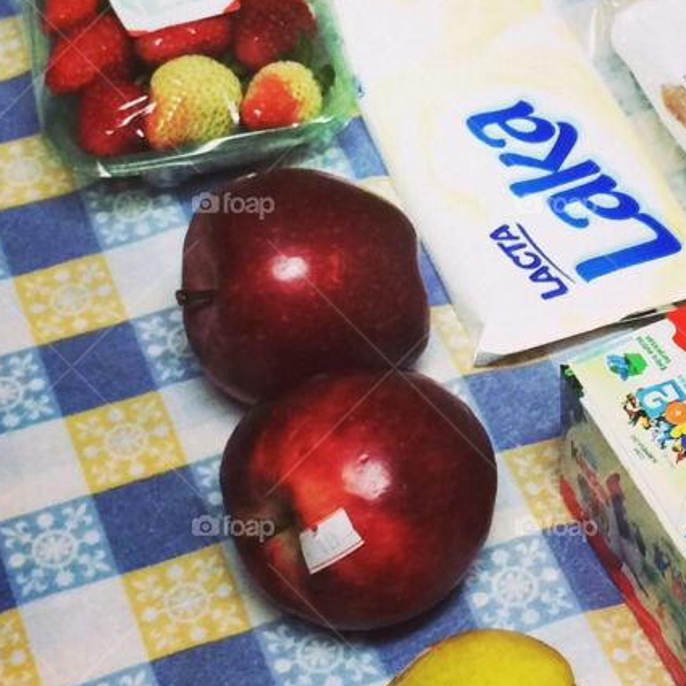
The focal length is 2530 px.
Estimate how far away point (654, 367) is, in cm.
82.8
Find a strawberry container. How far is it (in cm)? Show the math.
Location: (236, 134)
Edge pixels: (33, 79), (346, 60)
Apparent span = √((346 − 33)² + (79 − 60)²) = 314 px
True span ≈ 11.6 cm
Distance from the camera = focal length × true span / apparent span = 2530 × 11.6 / 314 = 93.5 cm
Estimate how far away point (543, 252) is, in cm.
93.2
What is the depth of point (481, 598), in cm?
86.1
